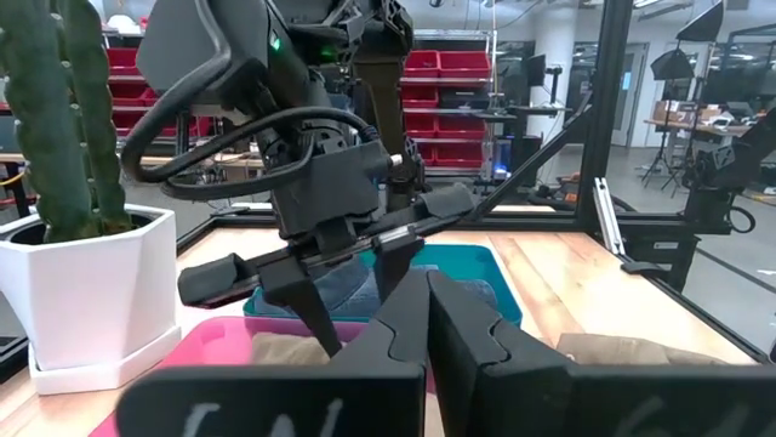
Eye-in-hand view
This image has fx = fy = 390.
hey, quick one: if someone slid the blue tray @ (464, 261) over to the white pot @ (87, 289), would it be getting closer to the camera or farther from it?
closer
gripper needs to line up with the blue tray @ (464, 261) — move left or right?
right
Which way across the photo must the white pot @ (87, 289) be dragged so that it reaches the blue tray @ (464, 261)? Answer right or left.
right
